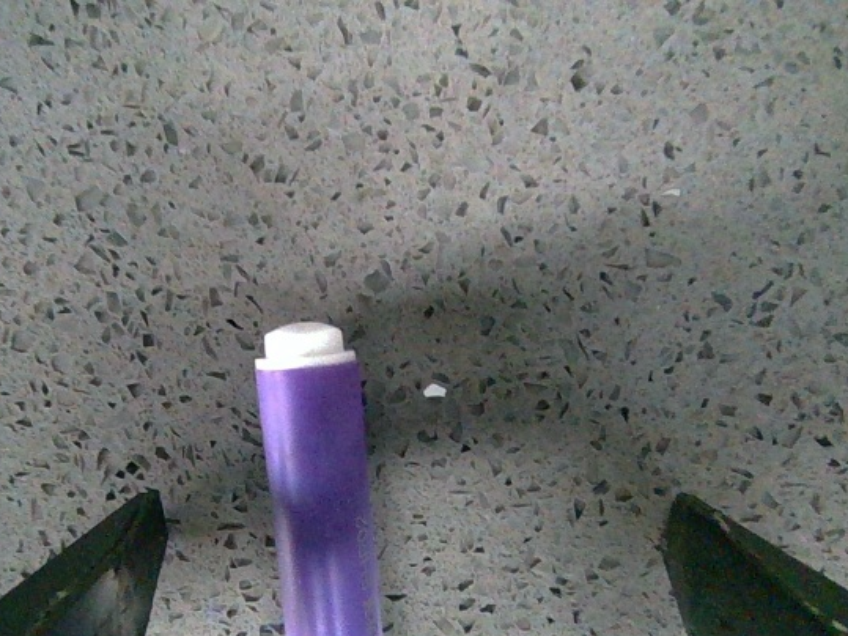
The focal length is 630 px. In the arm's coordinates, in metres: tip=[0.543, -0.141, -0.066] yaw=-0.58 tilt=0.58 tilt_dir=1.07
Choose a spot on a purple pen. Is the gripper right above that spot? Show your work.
Purple pen: pixel (307, 377)
Going straight down, the gripper lands at: (407, 515)
Gap right in the picture ≈ -0.016 m
Gap up in the picture ≈ 0.021 m
Picture right, in the arm's axes = (cos(yaw), sin(yaw)) = (cos(-0.58), sin(-0.58)) = (0.836, -0.548)
Picture up, in the arm's axes = (-sin(yaw), cos(yaw)) = (0.548, 0.836)
Move = gap right × picture right + gap up × picture up = -0.016 × (0.836, -0.548) + 0.021 × (0.548, 0.836) = (-0.002, 0.026) m
New position = tip + move = (0.543, -0.141) + (-0.002, 0.026) = (0.541, -0.115) m
Length of the move = √((-0.002)² + 0.026²) = 0.026 m
Lined up (within 0.02 m)? 0.026 ≥ 0.02, so no
